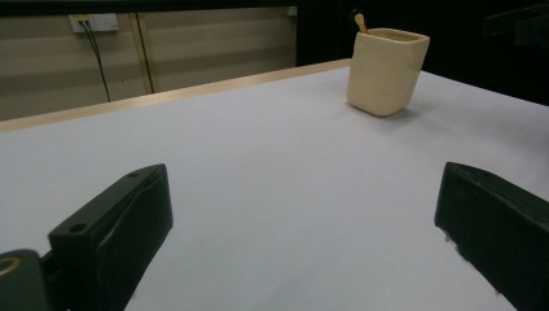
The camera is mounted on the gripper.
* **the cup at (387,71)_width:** 9.8 cm
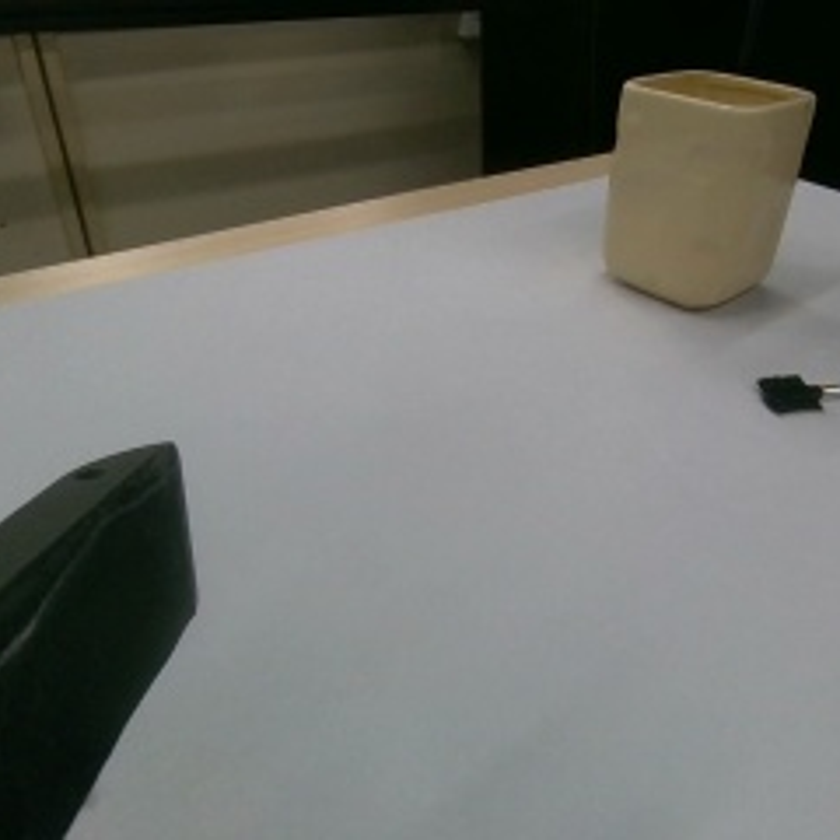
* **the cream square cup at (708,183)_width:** 9.7 cm
